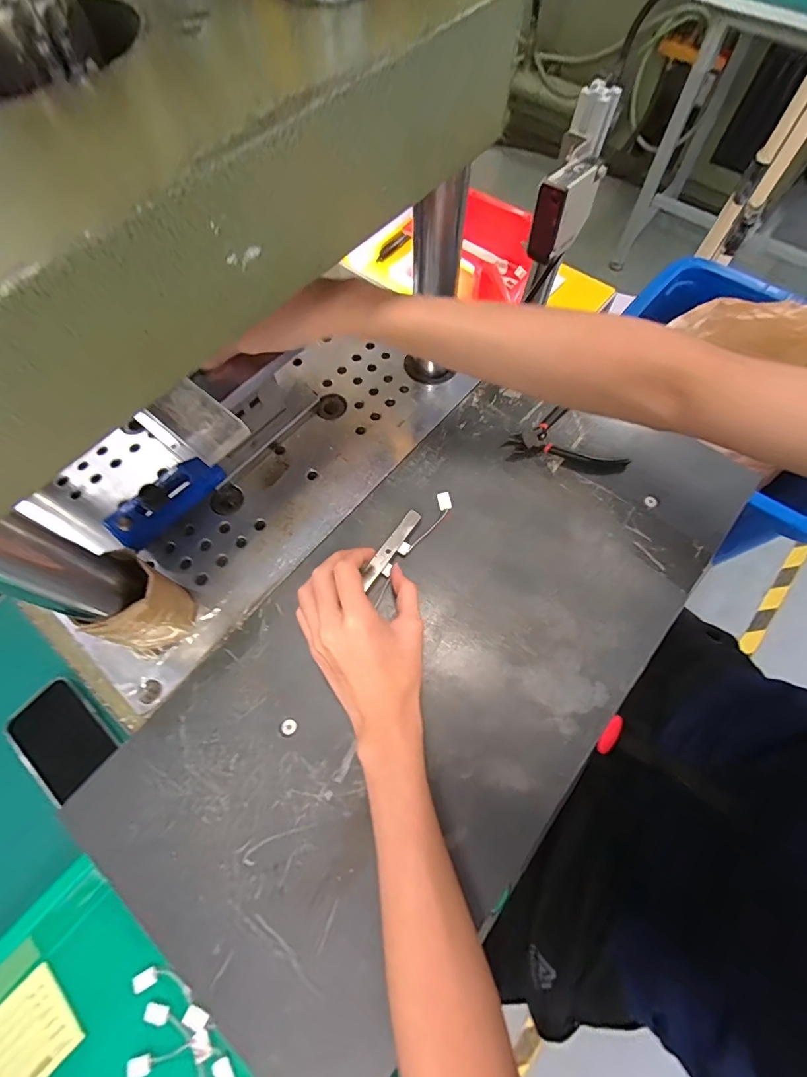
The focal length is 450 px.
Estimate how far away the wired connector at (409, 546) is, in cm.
43.6
